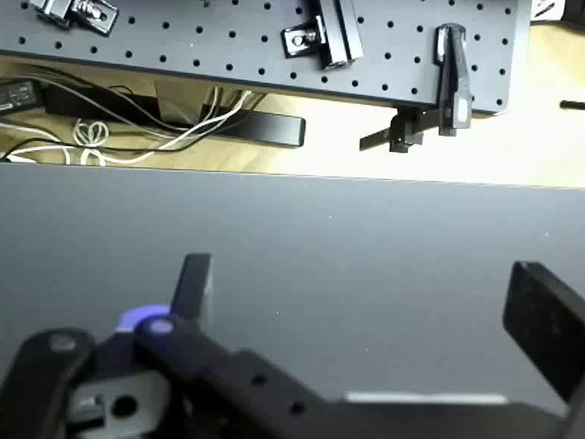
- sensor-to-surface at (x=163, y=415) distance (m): 0.12
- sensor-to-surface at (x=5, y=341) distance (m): 0.53
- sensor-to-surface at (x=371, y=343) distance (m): 0.61
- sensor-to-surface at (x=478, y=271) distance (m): 0.63
